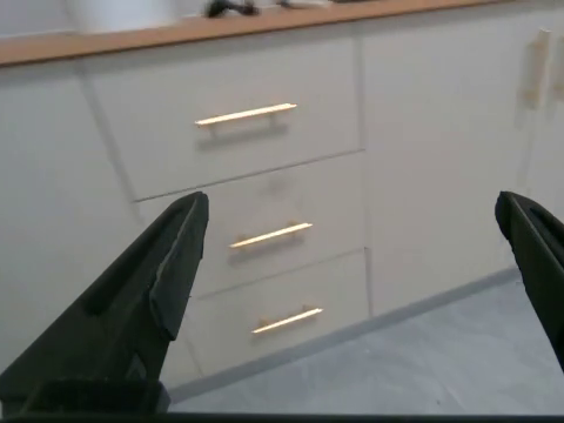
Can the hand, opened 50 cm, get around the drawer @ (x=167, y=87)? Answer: yes
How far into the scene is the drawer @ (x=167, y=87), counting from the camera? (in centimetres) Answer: about 53.8 cm
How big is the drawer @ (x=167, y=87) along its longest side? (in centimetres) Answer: about 38.2 cm
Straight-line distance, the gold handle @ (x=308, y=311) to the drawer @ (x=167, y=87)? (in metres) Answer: about 0.510 m
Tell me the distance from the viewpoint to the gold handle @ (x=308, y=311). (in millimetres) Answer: about 813 mm
